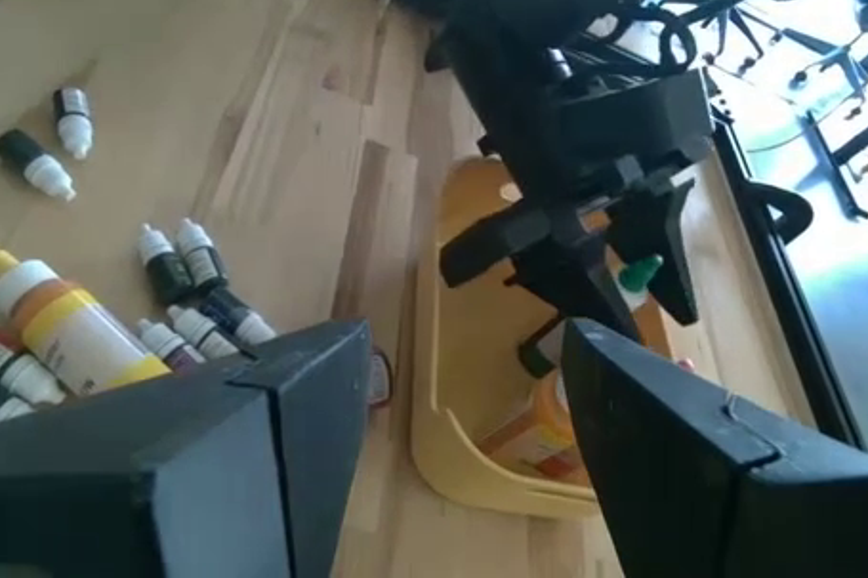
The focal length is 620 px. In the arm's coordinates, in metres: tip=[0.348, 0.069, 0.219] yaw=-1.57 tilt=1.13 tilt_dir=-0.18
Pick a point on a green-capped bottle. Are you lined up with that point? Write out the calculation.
Green-capped bottle: pixel (638, 275)
Going straight down, the gripper lands: below the image
Gap right in the image ≈ 0.172 m
Gap up in the image ≈ 0.158 m
Image right, in the arm's axes = (cos(yaw), sin(yaw)) = (cos(-1.57), sin(-1.57)) = (0.001, -1.000)
Image up, in the arm's axes = (-sin(yaw), cos(yaw)) = (1.000, 0.001)
Move = gap right * image right + gap up * image up = 0.172 * (0.001, -1.000) + 0.158 * (1.000, 0.001) = (0.158, -0.172) m
New position = tip + move = (0.348, 0.069) + (0.158, -0.172) = (0.506, -0.103) m
Distance to move = sqrt(0.158^2 + (-0.172)^2) = 0.234 m
Lined up (within 0.02 m)? 0.234 >= 0.02, so no
